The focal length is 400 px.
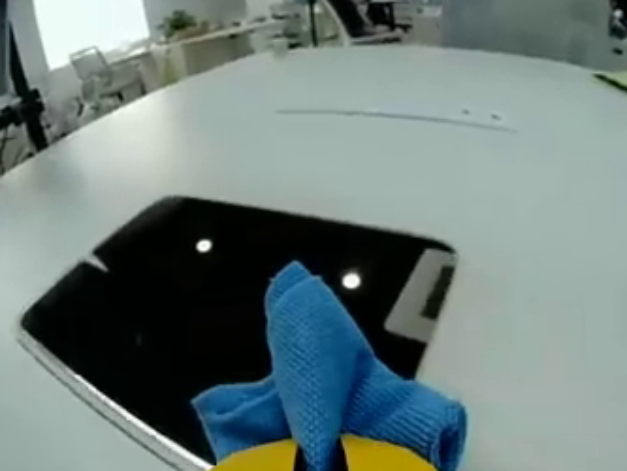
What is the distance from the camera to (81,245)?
277 mm

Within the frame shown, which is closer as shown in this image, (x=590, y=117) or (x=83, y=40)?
(x=590, y=117)

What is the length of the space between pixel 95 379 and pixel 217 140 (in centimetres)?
32.3

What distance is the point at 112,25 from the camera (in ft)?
14.070

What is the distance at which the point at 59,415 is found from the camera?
147mm

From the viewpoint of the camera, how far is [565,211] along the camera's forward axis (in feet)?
0.773

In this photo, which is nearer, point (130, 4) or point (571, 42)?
point (571, 42)

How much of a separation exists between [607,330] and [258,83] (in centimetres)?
65.9

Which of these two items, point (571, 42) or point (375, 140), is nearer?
point (375, 140)

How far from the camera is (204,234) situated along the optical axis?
0.831 ft

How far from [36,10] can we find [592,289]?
217.94 inches

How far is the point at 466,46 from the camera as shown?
90.3 centimetres

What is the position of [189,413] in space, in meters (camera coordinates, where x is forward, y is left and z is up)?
(0.142, 0.050, -0.071)

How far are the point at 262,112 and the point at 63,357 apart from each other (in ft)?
1.333

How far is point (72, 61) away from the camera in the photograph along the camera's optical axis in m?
3.250

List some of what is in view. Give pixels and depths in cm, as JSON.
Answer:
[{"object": "blue cleaning cloth", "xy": [328, 368], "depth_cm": 12.0}, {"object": "white counter", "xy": [616, 274], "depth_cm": 17.9}]

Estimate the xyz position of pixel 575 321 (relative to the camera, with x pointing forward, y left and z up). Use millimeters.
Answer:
(159, -127, -39)

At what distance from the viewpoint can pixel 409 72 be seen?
634 mm
